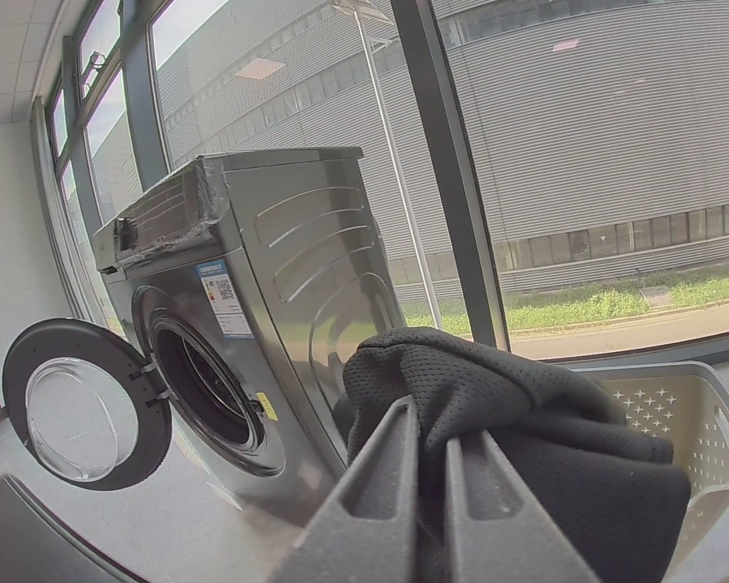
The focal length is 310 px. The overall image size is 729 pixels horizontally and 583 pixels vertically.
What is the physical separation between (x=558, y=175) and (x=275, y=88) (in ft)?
3.29

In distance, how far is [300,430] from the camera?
1.521 ft

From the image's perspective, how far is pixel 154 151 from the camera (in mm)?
1397

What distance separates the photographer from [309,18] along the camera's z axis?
31.37 inches

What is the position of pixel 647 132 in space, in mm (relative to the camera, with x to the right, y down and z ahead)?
(697, -376, 496)

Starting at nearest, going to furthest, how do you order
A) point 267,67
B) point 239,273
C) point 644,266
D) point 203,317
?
point 239,273 → point 203,317 → point 644,266 → point 267,67

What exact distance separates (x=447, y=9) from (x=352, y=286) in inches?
29.53

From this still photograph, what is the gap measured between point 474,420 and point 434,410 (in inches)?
0.47

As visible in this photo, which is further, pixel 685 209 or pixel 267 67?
pixel 267 67

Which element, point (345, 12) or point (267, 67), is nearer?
point (345, 12)

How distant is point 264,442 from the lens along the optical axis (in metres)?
0.56

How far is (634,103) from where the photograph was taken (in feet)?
1.58

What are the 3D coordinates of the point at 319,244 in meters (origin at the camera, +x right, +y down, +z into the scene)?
(-0.076, -0.077, 0.520)

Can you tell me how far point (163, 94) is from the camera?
1.32m

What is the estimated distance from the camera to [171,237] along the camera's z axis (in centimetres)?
40.0

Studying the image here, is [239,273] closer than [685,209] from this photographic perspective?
Yes

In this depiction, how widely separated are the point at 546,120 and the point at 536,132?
4.2cm

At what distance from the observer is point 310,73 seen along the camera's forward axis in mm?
881

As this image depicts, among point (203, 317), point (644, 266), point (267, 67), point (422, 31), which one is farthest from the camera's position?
point (267, 67)

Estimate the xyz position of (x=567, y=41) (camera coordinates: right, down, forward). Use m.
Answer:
(0.479, -0.605, 0.490)

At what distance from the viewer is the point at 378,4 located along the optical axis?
0.68 meters

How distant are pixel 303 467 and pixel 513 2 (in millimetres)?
1123

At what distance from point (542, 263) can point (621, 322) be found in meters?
0.33
